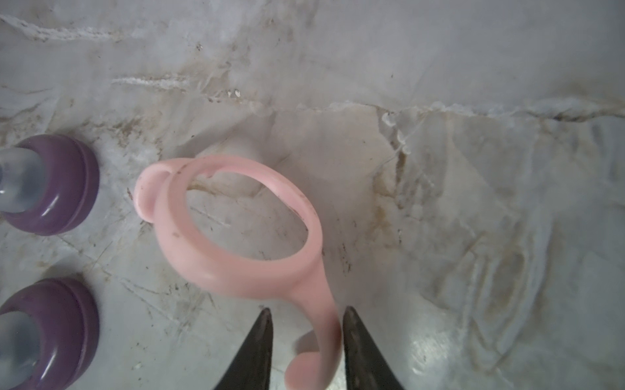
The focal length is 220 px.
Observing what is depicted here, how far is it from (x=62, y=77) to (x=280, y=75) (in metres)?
0.19

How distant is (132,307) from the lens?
142 mm

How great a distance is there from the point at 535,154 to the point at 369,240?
0.289 ft

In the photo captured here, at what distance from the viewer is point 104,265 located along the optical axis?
14.9cm

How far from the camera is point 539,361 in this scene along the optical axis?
100 millimetres

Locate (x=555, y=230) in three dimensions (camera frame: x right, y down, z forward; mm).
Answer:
(113, 15, 104)

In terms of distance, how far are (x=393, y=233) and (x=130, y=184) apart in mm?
175

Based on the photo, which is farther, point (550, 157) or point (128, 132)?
point (128, 132)

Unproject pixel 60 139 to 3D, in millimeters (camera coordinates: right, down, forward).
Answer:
(-177, -36, 151)

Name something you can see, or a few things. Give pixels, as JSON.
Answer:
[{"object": "pink two-handled ring", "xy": [236, 268]}]

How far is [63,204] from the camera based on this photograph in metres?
0.14

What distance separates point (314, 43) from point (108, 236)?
183mm

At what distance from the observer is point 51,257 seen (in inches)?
6.21

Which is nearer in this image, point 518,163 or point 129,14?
point 518,163

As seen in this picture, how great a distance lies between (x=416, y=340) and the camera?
0.11 metres

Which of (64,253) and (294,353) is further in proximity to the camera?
(64,253)

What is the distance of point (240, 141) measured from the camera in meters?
0.14

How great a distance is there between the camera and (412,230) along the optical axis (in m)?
0.12
